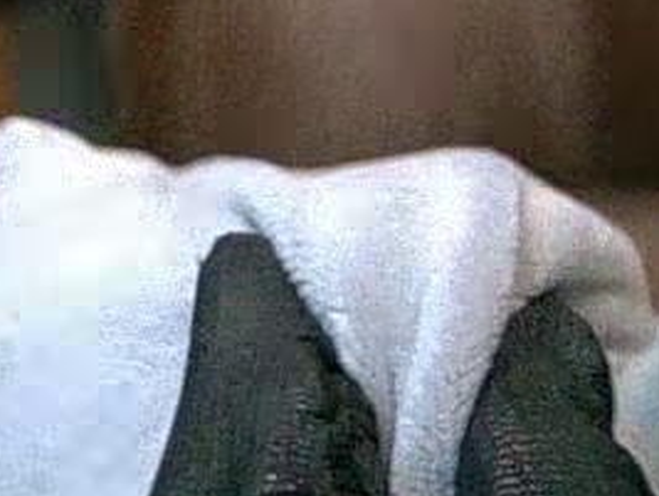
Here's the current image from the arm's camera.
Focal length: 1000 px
The z-distance from the camera to the spot at (462, 484) is 7 cm.
The z-distance from the camera to the spot at (134, 322) is 11 cm.
The z-distance from the camera to the spot at (341, 260) is 8 cm.
The z-distance from the camera to the spot at (282, 317) is 8 cm.
The z-distance from the camera to the spot at (420, 228) is 8 cm.
